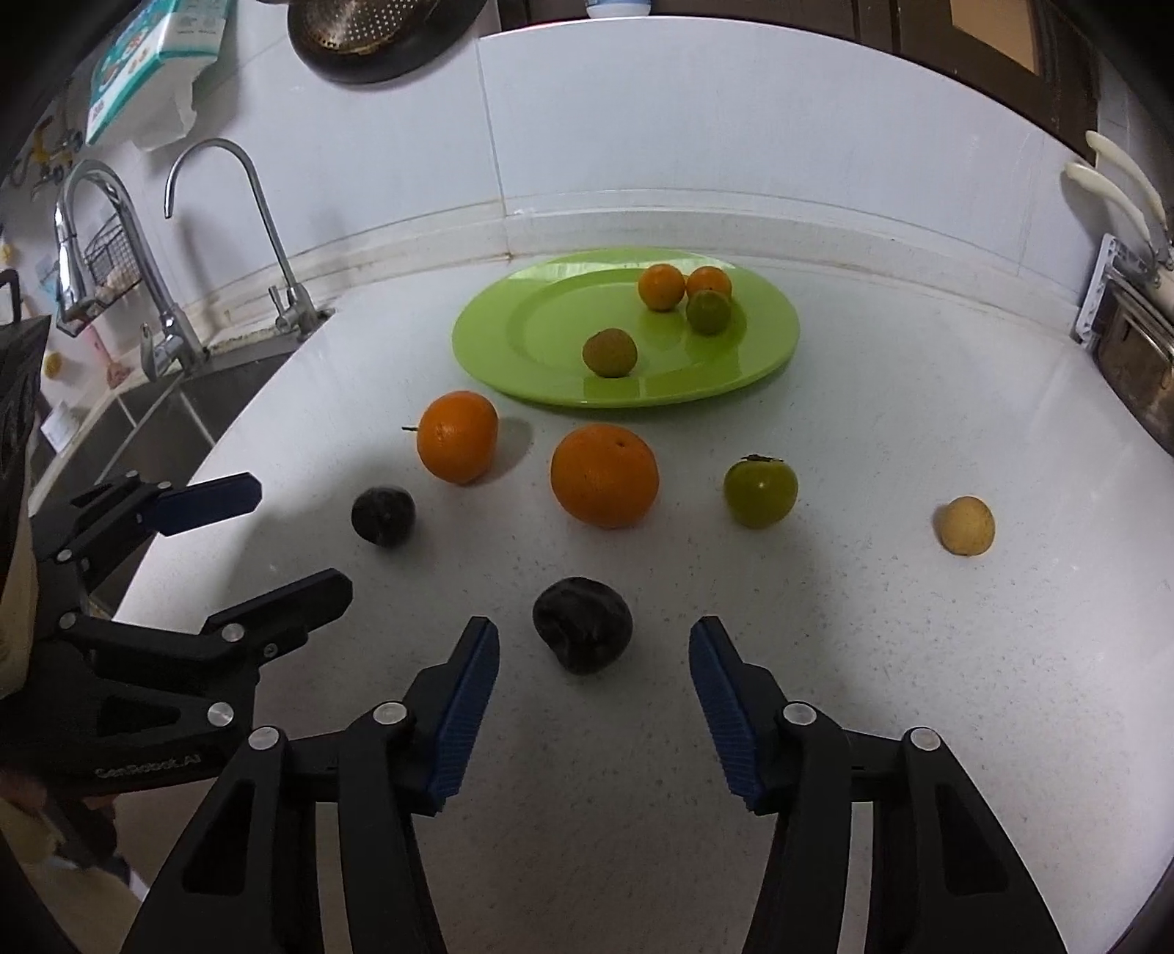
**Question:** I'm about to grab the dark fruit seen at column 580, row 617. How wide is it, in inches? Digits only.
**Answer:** 1.0

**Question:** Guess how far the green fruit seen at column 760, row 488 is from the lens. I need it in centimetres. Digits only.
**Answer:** 15.8

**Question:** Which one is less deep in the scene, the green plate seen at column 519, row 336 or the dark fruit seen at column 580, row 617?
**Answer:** dark fruit

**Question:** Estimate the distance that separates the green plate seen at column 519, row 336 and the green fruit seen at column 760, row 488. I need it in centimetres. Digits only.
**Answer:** 18.8

